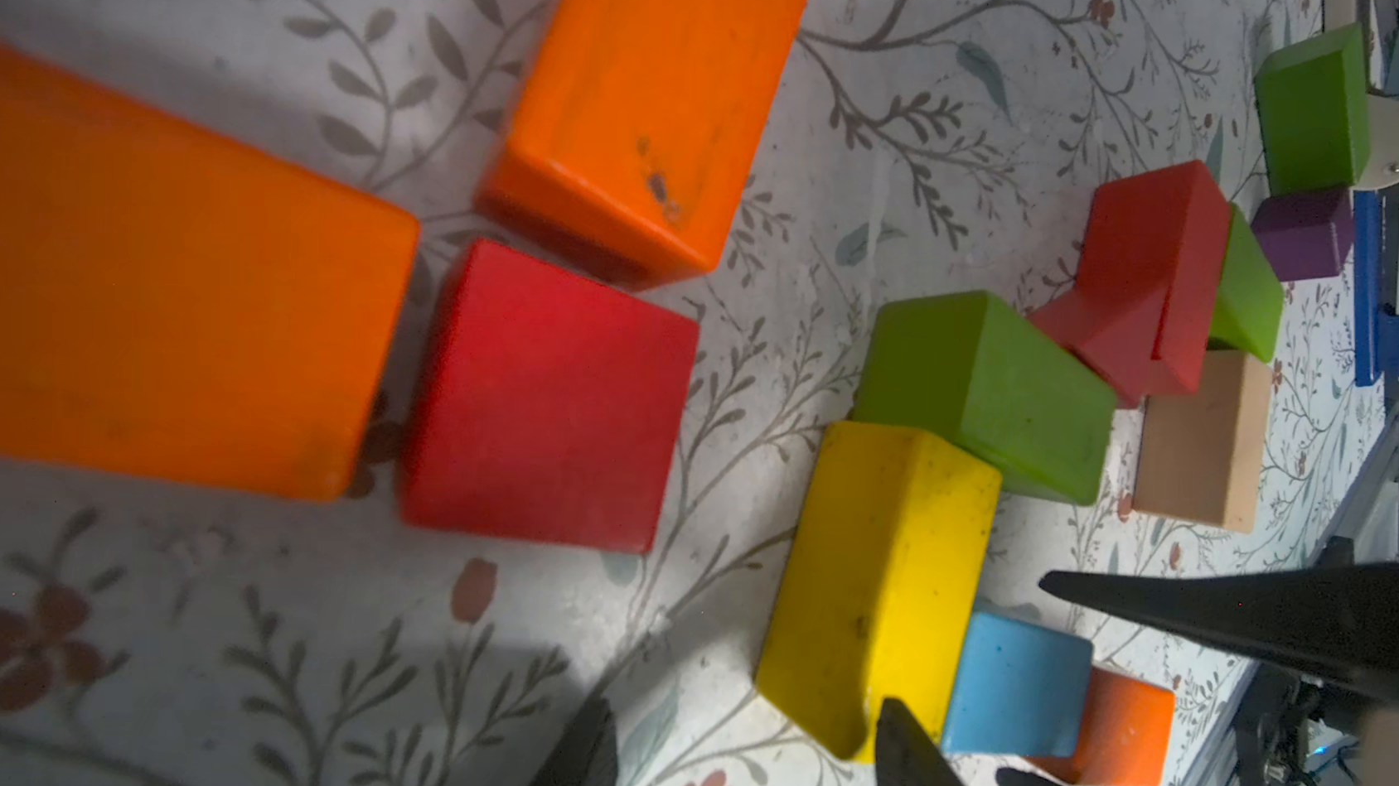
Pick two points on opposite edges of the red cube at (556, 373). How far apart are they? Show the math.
Actual size ~ 3.0 cm
Endpoints: (518, 539), (580, 276)
Size in pixels = sqrt((580 - 518)**2 + (539 - 276)**2) = 270 px
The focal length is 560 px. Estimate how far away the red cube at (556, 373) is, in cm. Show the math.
Distance from the camera = focal length * actual size / size in pixels = 560 * 3.0 / 270 = 6.2 cm
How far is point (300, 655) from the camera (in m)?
0.077
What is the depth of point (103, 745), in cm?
6.7
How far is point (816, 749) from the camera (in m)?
0.132
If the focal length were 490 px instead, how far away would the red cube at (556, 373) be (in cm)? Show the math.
Distance from the camera = focal length * actual size / size in pixels = 490 * 3.0 / 270 = 5.4 cm
